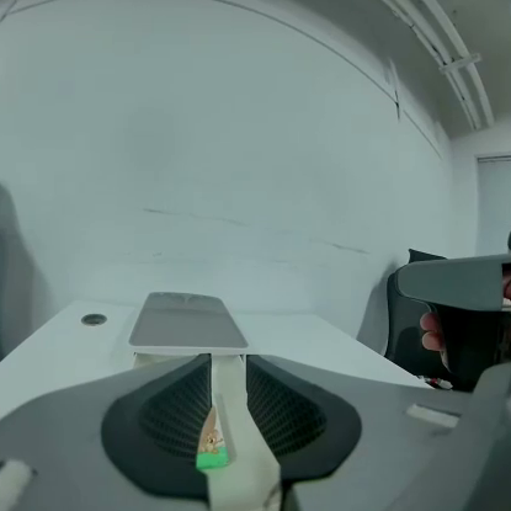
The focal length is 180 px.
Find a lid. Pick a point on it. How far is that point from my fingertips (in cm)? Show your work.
Where the fingertips would meet: at (245, 351), depth ≈ 11.0 cm
Lid: at (189, 320), depth ≈ 36.0 cm
Ahead = object depth - fingertip depth = 36.0 - 11.0 = 25.0 cm
Right of the fingertips ≈ -9.5 cm
Down from the fingertips ≈ 5.7 cm
Total distance = sqrt(ahead^2 + right^2 + down^2) = sqrt(25.0^2 + (-9.5)^2 + 5.7^2) = 27.3 cm
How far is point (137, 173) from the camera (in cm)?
49.2
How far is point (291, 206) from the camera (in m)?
0.647
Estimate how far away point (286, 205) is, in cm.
64.1
